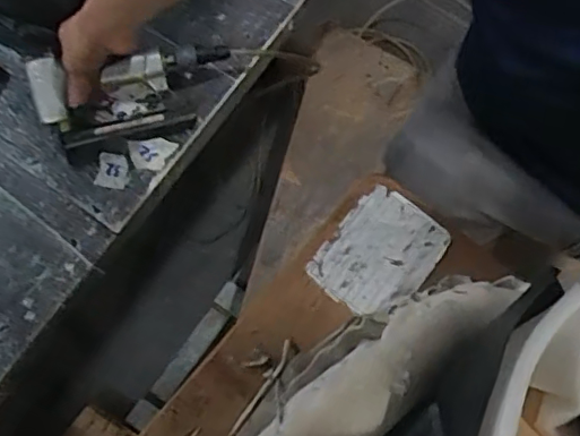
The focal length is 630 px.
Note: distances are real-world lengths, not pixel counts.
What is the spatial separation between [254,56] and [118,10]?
0.781ft

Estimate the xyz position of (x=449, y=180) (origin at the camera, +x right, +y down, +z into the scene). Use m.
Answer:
(0.152, -0.036, 0.606)

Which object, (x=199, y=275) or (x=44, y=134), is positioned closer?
(x=44, y=134)

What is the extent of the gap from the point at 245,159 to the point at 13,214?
33.74 inches

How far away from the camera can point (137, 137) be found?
2.642ft

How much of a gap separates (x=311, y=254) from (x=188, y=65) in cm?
44.8

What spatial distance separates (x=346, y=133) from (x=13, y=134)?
750mm

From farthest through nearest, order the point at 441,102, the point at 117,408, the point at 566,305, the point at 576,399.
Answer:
the point at 117,408 → the point at 441,102 → the point at 576,399 → the point at 566,305

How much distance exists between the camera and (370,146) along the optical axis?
4.465 feet

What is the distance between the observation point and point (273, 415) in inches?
17.20

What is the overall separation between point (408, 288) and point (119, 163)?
464 millimetres

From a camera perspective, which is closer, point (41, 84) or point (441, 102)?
point (441, 102)

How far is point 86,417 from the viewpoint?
1.320 m

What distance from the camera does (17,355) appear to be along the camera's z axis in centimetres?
73.5

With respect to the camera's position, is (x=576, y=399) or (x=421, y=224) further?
(x=421, y=224)

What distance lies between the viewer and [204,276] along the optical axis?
59.59 inches

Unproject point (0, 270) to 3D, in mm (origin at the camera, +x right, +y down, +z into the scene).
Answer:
(-348, 63, 750)

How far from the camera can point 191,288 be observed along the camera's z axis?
1.508 meters

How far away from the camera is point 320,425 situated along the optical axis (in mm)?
384

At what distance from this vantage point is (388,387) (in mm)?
390

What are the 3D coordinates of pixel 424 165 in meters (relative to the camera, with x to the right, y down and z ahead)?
(0.132, -0.051, 0.621)

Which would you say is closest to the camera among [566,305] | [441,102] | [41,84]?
[566,305]

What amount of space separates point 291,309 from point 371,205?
4.14 inches
